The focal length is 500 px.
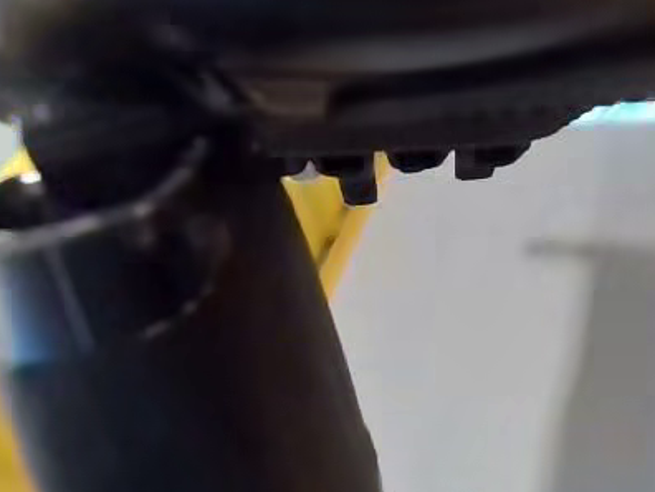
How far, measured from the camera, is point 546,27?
0.053 meters

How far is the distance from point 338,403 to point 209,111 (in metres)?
0.044

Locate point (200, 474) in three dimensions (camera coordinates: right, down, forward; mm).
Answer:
(-15, 27, 58)

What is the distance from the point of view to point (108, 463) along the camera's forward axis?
5.6 cm

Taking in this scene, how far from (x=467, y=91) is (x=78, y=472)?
6.3cm

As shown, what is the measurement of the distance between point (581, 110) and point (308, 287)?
0.043 m

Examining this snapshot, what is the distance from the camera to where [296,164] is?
73 mm

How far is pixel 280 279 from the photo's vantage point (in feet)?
0.210

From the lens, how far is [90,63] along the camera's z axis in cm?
5.3

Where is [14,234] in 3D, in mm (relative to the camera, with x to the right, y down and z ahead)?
(-34, -1, 55)

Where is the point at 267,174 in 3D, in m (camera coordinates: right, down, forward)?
(-0.008, -0.009, 0.064)

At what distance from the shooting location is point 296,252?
0.226 ft

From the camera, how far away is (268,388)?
0.204 feet

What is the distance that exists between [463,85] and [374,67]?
0.011 meters

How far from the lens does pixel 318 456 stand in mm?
68

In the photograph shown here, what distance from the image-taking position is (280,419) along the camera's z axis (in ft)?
0.208

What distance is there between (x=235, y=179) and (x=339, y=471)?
0.044m
